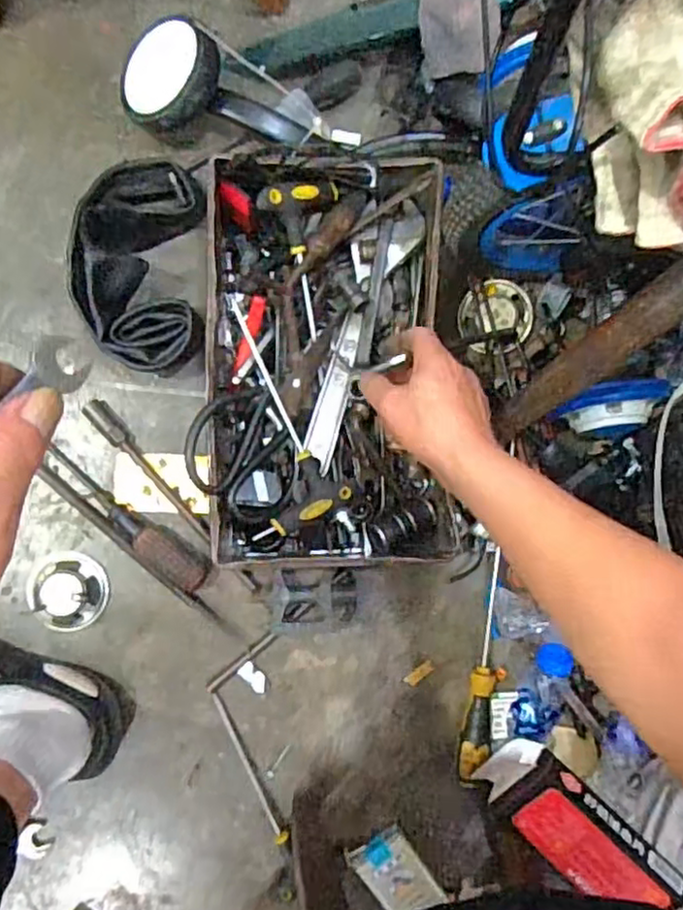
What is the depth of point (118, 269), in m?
0.61
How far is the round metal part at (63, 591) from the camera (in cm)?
64.8
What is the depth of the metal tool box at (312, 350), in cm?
63.7
